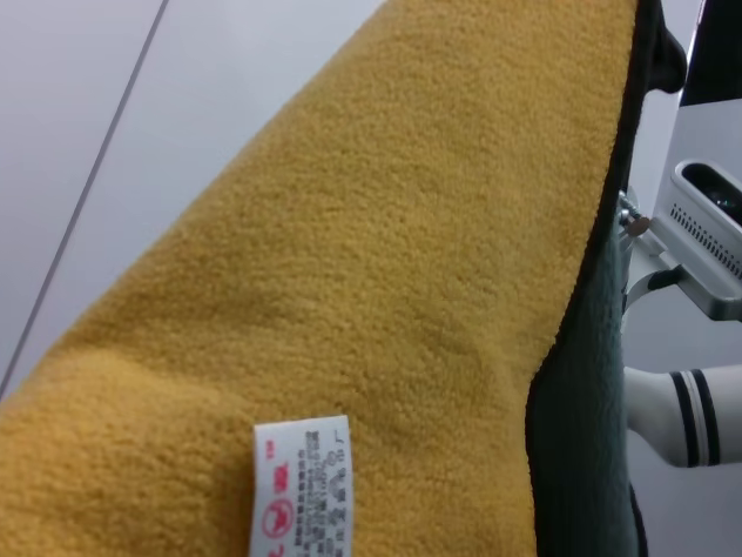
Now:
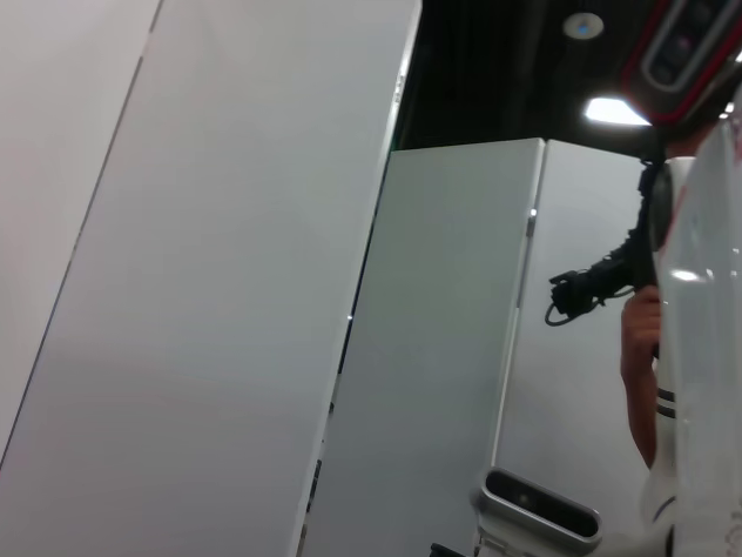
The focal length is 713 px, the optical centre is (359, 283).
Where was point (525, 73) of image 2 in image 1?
out of view
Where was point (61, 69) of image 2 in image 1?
out of view
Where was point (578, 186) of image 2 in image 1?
out of view
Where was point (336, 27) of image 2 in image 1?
out of view
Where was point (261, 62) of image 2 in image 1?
out of view
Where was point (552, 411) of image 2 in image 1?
out of view
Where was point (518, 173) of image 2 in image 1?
out of view
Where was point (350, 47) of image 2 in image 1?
out of view
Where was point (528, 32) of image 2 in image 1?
out of view
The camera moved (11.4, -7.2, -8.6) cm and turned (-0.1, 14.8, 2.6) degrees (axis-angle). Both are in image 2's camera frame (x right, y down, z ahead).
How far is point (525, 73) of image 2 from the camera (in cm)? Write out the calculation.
Same point in image 1: out of view, so can't triangulate
Depth by eye ~ 484.1 cm
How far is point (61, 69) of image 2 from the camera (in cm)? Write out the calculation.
Same point in image 1: out of view, so can't triangulate
Depth by eye ~ 89.3 cm
